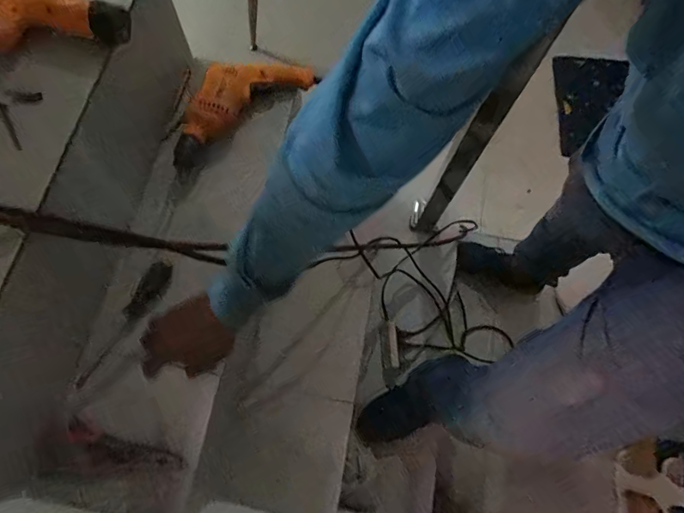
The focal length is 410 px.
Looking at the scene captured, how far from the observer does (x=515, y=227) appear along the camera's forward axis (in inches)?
67.89

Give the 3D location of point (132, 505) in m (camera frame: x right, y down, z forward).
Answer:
(-0.298, 0.353, 0.559)

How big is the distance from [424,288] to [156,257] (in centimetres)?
70.5

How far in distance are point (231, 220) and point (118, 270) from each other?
0.24 m

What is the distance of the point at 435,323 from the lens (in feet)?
3.57

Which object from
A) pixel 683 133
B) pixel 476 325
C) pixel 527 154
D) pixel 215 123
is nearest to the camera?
pixel 683 133

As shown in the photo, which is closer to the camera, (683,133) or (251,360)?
(683,133)

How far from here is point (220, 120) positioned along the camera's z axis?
75.1 centimetres

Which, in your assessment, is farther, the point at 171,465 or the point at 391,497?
the point at 391,497

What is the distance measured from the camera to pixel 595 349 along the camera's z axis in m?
0.53

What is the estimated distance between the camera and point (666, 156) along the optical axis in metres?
0.45

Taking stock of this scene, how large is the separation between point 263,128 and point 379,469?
2.611 ft

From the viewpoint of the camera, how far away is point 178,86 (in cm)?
80.0

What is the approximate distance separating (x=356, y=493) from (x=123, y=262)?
703 millimetres

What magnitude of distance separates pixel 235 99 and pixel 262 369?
0.53 metres

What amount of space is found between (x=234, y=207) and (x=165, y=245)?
9.77 inches

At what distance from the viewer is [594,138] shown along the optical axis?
1.813 feet

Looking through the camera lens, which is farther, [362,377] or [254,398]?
[362,377]

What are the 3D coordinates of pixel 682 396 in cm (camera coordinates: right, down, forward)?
(37.3, 15.4, 47.2)

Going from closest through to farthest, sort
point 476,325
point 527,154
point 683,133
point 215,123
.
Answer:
point 683,133 → point 215,123 → point 476,325 → point 527,154

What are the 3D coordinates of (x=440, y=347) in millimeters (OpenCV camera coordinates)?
(249, 233, 1059)

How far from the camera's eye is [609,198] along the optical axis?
20.21 inches

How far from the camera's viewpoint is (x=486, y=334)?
1266 mm
